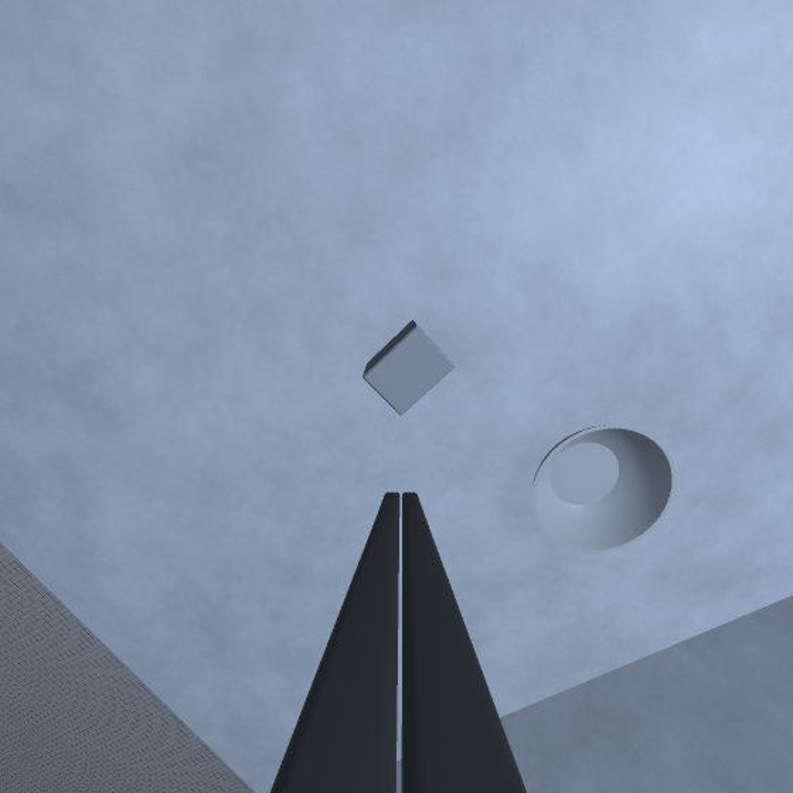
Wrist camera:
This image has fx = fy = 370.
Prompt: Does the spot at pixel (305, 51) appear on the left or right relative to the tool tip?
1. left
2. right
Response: 1

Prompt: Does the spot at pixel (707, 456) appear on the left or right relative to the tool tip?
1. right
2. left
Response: 1

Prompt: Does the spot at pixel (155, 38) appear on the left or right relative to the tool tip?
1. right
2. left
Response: 2

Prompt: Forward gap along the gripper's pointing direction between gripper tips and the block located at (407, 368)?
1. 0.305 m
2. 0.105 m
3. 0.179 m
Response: 2

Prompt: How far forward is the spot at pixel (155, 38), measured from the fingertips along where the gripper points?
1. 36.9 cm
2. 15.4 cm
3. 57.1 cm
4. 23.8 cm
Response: 2

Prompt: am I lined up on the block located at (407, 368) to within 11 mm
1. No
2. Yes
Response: 1

